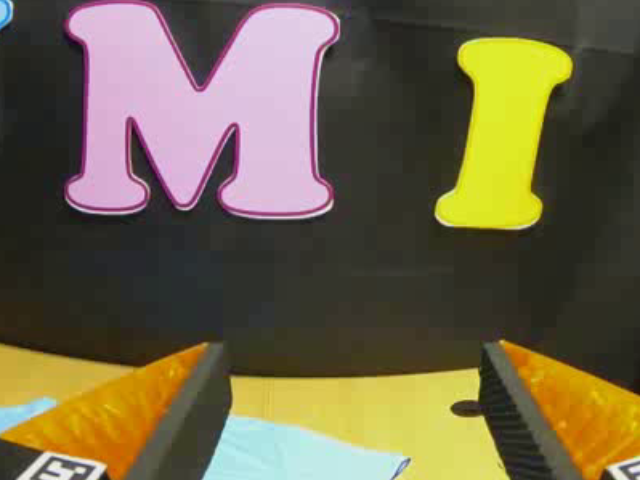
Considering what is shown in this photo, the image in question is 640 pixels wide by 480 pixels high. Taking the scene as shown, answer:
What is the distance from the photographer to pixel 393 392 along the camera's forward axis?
0.80 metres

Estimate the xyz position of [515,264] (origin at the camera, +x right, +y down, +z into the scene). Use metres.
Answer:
(0.303, 0.053, 0.769)

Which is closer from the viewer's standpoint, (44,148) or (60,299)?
(44,148)

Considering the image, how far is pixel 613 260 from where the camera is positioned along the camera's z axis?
74.4 centimetres

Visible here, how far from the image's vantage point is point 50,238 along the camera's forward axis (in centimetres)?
69.2

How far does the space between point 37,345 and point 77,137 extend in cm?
44.7

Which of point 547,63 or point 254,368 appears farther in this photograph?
point 254,368

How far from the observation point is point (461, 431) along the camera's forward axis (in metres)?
0.67

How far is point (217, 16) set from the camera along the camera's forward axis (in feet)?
1.95

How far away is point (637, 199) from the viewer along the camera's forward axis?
70.1cm

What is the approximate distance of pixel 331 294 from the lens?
30.14 inches

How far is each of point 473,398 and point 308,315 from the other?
0.974ft

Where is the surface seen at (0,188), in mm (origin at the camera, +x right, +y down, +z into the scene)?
(-467, -56, 649)

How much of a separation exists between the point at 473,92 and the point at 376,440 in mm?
558

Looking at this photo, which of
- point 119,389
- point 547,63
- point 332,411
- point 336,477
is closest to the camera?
point 119,389

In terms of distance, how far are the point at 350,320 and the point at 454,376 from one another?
8.83 inches

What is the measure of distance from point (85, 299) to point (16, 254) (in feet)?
0.43

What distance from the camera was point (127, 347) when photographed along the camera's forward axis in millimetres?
805

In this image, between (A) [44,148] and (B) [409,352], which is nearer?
(A) [44,148]

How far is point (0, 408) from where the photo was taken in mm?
625

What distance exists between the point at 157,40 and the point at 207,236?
0.31m

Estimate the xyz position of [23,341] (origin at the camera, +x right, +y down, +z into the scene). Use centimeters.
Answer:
(-51.8, 23.4, 79.6)

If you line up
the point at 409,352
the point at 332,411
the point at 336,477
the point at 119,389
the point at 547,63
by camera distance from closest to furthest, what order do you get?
the point at 119,389, the point at 336,477, the point at 547,63, the point at 332,411, the point at 409,352
